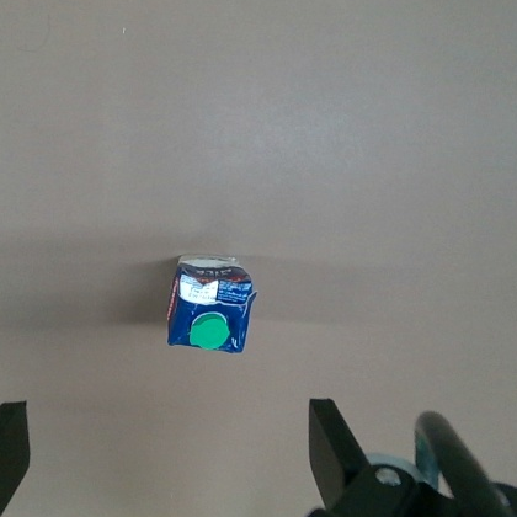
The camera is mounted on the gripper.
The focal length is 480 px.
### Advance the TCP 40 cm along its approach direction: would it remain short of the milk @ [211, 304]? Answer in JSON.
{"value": false}

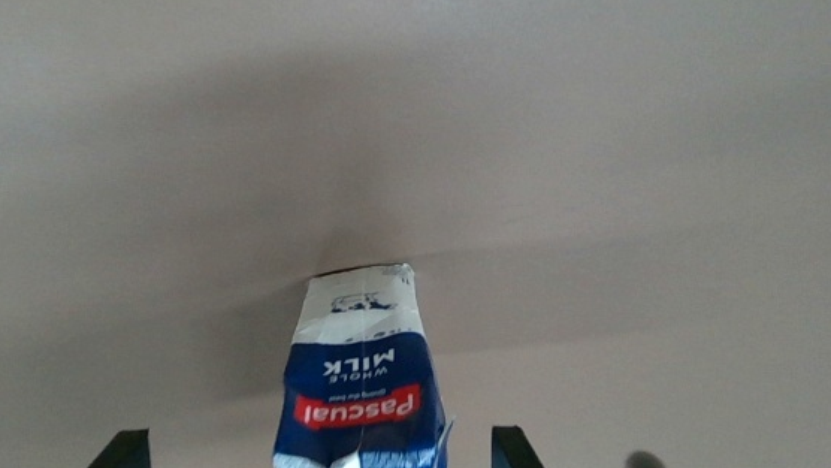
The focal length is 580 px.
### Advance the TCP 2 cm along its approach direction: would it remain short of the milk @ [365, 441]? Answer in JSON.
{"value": true}

